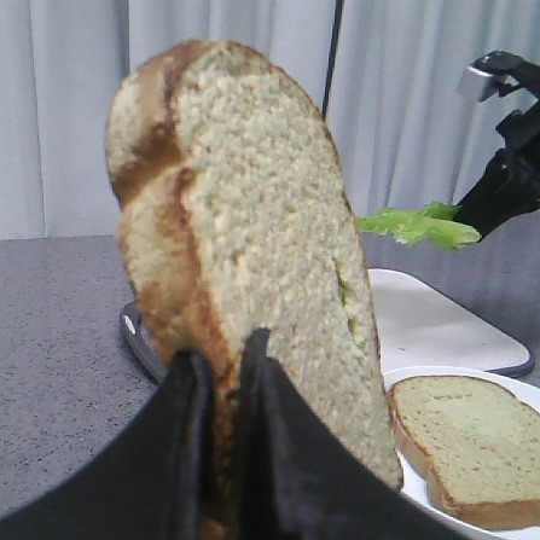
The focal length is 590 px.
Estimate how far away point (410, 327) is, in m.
0.59
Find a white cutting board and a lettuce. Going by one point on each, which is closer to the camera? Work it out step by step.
White cutting board: pixel (425, 329), depth ≈ 59.0 cm
Lettuce: pixel (430, 222), depth ≈ 52.6 cm
Comparison: 52.6 < 59.0
Closer to the camera: lettuce
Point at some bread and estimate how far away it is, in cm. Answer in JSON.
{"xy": [500, 470], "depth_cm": 36.7}
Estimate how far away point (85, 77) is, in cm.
74.6
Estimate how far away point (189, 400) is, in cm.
9.5
